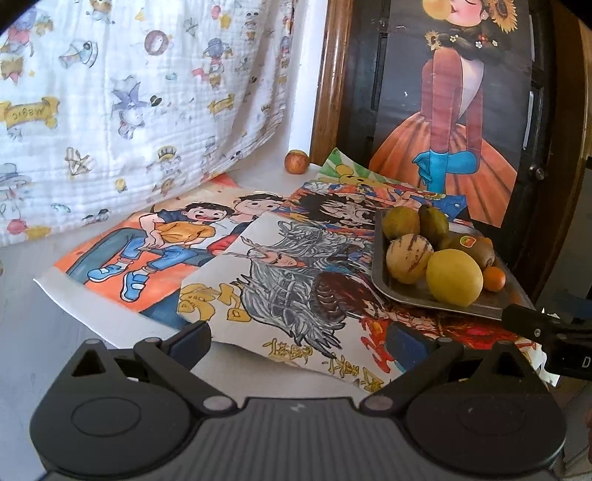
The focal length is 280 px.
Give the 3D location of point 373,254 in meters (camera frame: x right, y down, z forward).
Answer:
(0.087, -0.003, 0.314)

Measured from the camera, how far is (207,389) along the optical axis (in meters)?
0.07

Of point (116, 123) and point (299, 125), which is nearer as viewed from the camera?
point (116, 123)

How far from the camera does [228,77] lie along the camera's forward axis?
0.36 m

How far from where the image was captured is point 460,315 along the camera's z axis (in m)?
0.23

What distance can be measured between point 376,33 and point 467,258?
0.97m

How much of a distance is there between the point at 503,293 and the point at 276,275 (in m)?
0.28

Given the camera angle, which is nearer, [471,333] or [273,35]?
[471,333]

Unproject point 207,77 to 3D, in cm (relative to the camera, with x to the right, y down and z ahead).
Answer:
(-13.3, -26.3, 32.3)

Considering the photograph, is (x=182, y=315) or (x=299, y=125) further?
(x=299, y=125)

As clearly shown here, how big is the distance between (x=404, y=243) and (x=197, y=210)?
0.29 metres

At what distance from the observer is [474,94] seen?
0.71 m

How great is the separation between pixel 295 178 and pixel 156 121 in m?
0.43

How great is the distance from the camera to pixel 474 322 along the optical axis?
22.1 cm

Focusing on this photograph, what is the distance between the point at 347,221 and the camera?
17.01 inches

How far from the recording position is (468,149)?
2.668 ft

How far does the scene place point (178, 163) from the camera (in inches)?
13.34

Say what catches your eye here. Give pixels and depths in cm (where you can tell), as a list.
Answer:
- printed white cloth [122, 96]: 21.3 cm
- small reddish fruit [296, 162]: 69.1 cm
- striped melon [409, 258]: 25.5 cm
- big yellow lemon [454, 278]: 22.1 cm
- metal tray [414, 294]
